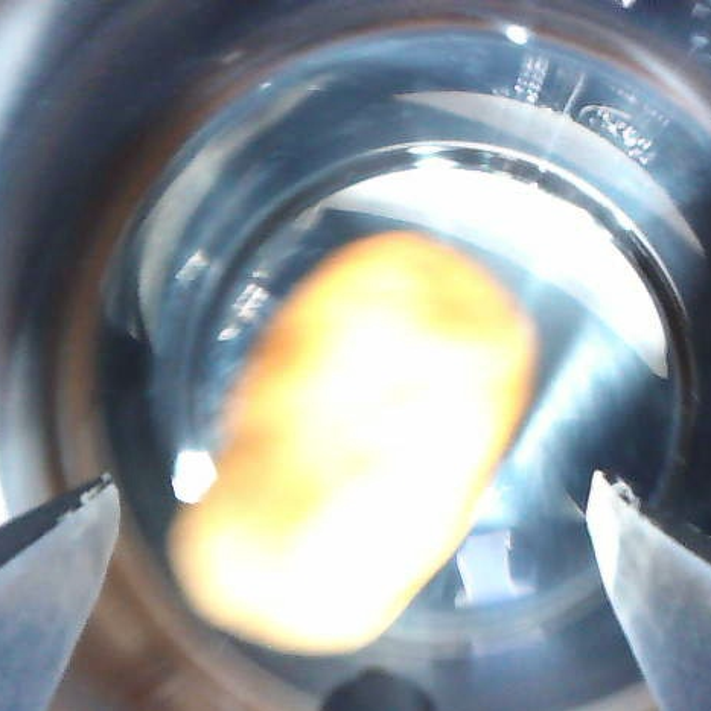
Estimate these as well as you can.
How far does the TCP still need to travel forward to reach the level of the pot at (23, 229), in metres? 0.043 metres
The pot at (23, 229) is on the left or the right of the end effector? left
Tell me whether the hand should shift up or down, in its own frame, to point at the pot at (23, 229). up
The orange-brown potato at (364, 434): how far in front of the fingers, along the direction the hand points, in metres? 0.033 metres
